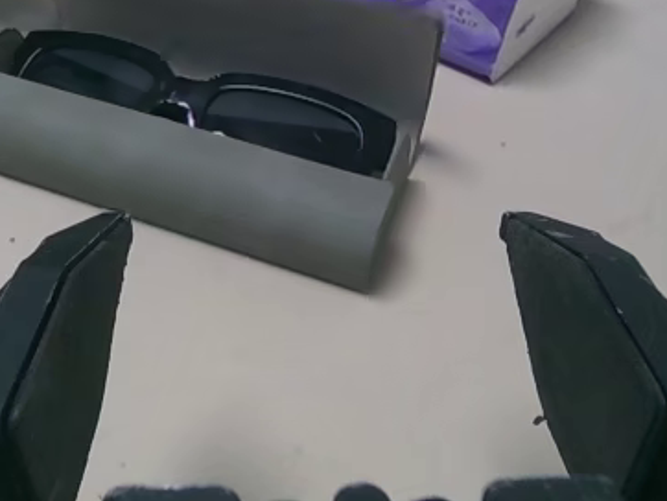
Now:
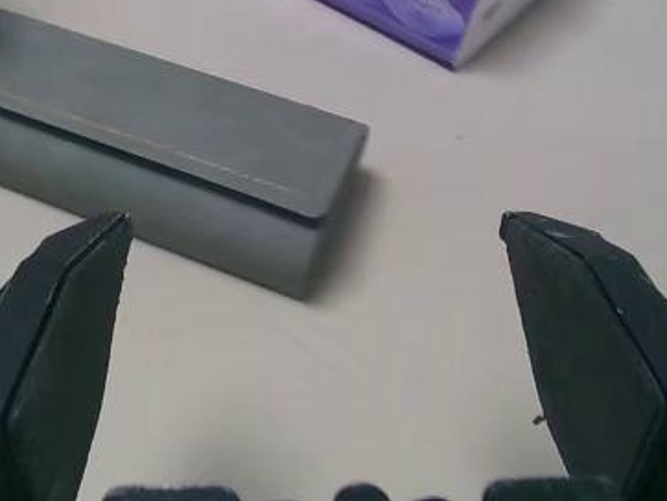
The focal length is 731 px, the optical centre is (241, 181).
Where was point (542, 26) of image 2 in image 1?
[573, 44]
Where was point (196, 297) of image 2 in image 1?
[256, 294]
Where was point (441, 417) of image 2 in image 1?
[512, 403]
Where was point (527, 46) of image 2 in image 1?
[561, 62]
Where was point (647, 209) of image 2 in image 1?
out of view
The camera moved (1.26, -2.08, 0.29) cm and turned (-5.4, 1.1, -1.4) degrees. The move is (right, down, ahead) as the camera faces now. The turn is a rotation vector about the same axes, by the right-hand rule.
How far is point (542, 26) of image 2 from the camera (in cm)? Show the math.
Match in image 1: (573, 44)
Lens distortion: small
Corrected for the turn = (573, 44) rotated by (5.4, -1.1, 1.4) degrees = (567, -19)
Parallax in y = -19 - 26 = -45 px
Pixels from centre = -19 - 181 = -200 px
Depth = (focal length * move down - pixels from centre * move ahead) / parallax = (731 * (-2.08) - (-200) * 0.29) / (-45) = (-1520.48 - (-58)) / (-45) = -1462.48 / (-45) = 32.5 cm
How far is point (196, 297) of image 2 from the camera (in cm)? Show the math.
Match in image 1: (256, 294)
Lens distortion: small
Corrected for the turn = (256, 294) rotated by (5.4, -1.1, 1.4) degrees = (240, 224)
Parallax in y = 224 - 297 = -73 px
Pixels from centre = 224 - 181 = 43 px
Depth = (focal length * move down - pixels from centre * move ahead) / parallax = (731 * (-2.08) - 43 * 0.29) / (-73) = (-1520.48 - 12.47) / (-73) = -1532.95 / (-73) = 21.0 cm
